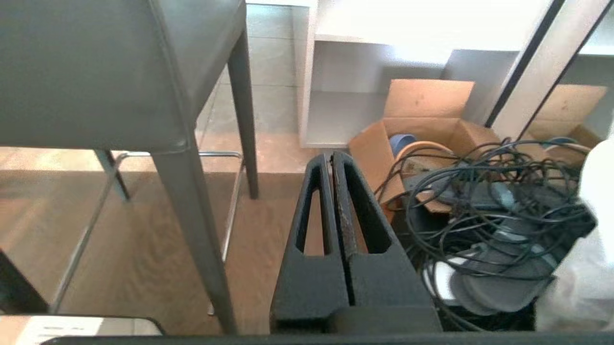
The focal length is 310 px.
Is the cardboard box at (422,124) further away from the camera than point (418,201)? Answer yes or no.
Yes.
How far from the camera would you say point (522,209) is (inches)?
21.4
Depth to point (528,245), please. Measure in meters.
0.496
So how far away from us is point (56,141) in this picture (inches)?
11.4
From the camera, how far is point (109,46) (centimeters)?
22.9
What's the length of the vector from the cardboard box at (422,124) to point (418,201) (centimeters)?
37.9
